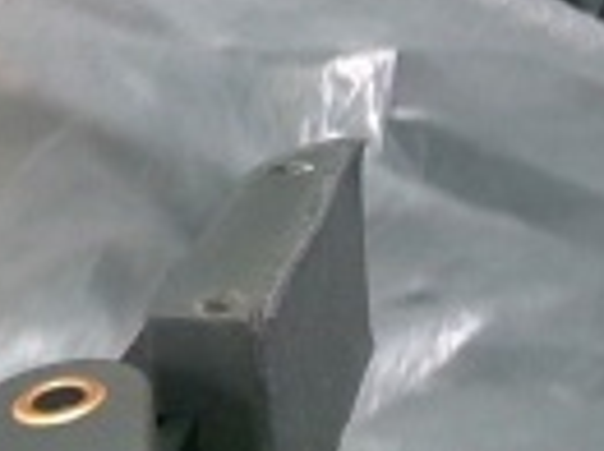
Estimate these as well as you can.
1. Find the difference in distance from the camera, the spot at pixel [320, 117] versus the spot at pixel [163, 338]. Tell me briefly.
By about 7.8cm.
2. Find the difference in distance from the camera, the spot at pixel [223, 121] versus the spot at pixel [43, 407]. Tell me briefly.
By about 8.1cm.
